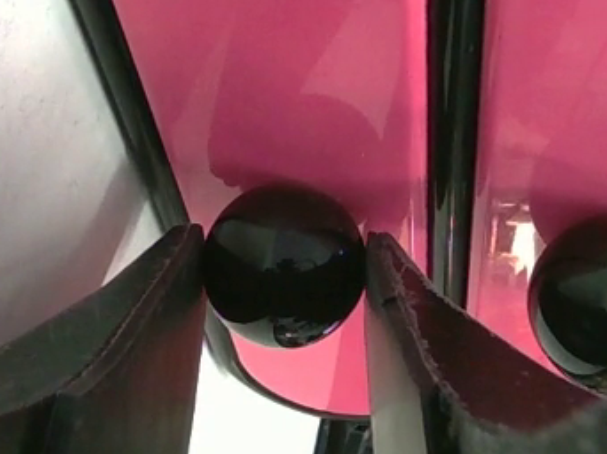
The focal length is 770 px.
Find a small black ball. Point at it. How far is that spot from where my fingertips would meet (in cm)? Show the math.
Where the fingertips would meet: at (283, 246), depth ≈ 14.9 cm
Small black ball: at (281, 252), depth ≈ 13.5 cm
Ahead = object depth − fingertip depth = 13.5 − 14.9 = -1.4 cm
Right of the fingertips ≈ 0.0 cm
Down from the fingertips ≈ 0.0 cm
Distance = √(ahead² + right² + down²) = √((-1.4)² + 0.0² + 0.0²) = 1.4 cm
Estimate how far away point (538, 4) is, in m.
0.106
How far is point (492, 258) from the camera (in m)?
0.148
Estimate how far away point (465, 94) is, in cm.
12.2
